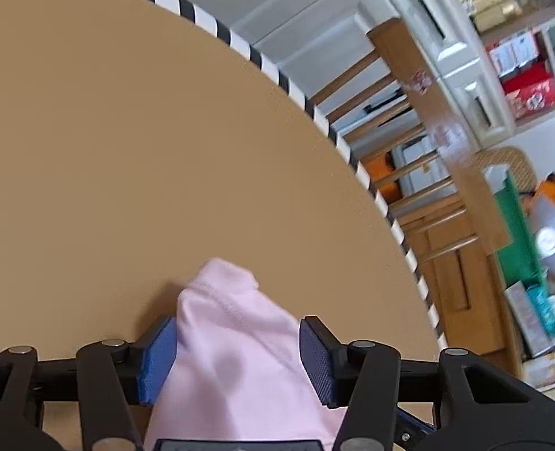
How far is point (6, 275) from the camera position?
14.5 centimetres

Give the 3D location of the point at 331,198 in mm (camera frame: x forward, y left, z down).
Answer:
(425, -54, -27)

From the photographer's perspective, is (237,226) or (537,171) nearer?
(237,226)

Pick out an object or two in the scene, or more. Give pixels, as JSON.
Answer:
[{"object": "pink garment", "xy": [241, 368]}]

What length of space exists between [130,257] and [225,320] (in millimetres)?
57

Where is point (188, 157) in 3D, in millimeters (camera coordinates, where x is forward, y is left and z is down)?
(268, 57, -44)

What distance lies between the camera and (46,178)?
6.94 inches

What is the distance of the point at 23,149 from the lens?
0.557 ft

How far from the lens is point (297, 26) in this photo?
1.07m

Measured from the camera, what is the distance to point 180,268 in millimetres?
226

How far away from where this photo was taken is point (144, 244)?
0.693ft

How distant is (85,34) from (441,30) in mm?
1130

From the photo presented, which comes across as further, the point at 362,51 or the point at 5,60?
the point at 362,51

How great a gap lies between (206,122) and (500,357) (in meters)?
0.91

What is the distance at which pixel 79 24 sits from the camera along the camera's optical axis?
0.740 feet

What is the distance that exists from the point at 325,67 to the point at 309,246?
0.97 m

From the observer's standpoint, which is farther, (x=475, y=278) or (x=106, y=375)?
(x=475, y=278)

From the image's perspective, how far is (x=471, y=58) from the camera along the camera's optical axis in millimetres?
1154
